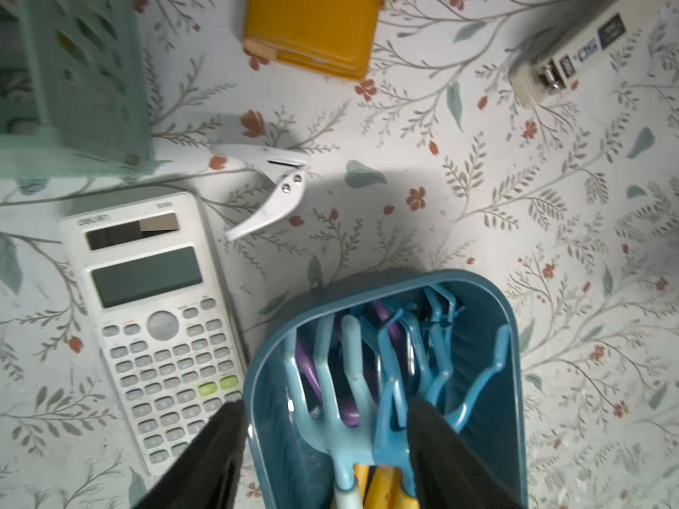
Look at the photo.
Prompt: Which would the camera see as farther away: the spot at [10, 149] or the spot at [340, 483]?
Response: That's the spot at [340, 483].

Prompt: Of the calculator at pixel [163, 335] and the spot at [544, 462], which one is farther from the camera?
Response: My answer is the spot at [544, 462].

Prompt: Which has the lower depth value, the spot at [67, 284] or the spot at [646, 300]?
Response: The spot at [67, 284], it seems.

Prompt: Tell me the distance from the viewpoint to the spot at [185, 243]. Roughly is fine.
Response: Maybe 17 cm.

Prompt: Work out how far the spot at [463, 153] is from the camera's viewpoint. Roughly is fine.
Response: Roughly 22 cm.

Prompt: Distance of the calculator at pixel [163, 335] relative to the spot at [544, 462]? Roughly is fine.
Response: approx 36 cm

